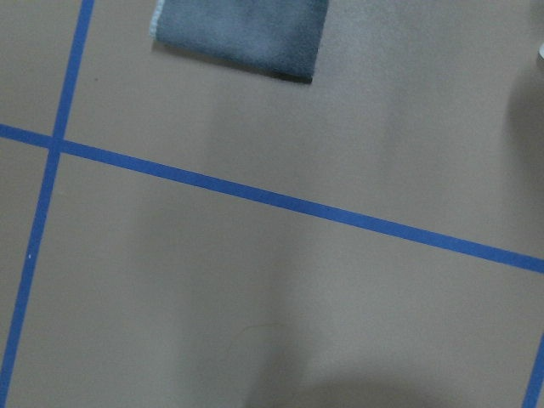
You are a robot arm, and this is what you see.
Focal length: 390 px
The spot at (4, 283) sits 12.6 inches from the camera.
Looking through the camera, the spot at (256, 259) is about 11.9 inches away.
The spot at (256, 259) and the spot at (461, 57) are 8.4 inches apart.
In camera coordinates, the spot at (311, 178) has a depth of 11.7 inches.
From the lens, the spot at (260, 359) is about 12.0 inches away.
